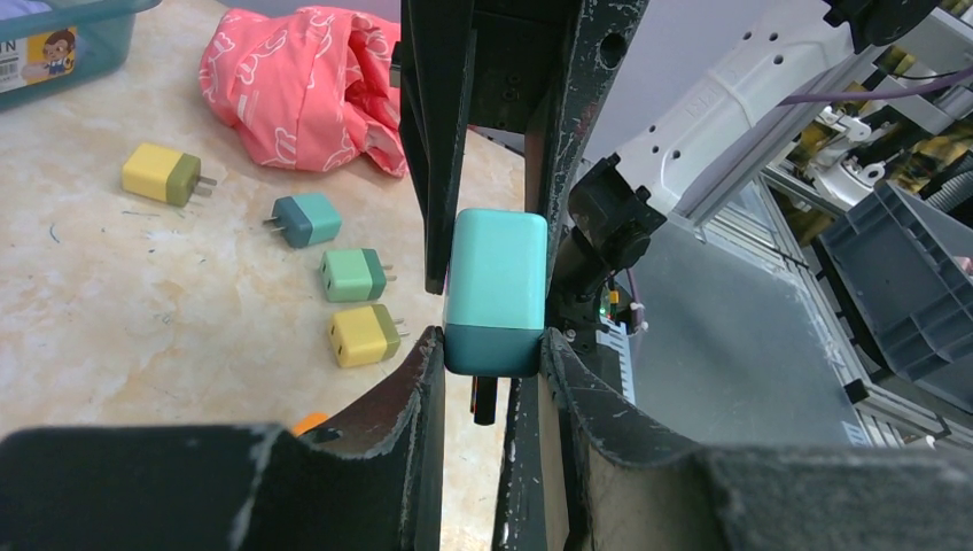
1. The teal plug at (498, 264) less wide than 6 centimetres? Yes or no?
yes
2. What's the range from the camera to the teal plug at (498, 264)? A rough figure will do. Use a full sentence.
The teal plug at (498, 264) sits 0.13 metres from the camera.
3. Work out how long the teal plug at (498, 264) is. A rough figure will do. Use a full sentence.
The estimate for the length of the teal plug at (498, 264) is 0.04 metres.
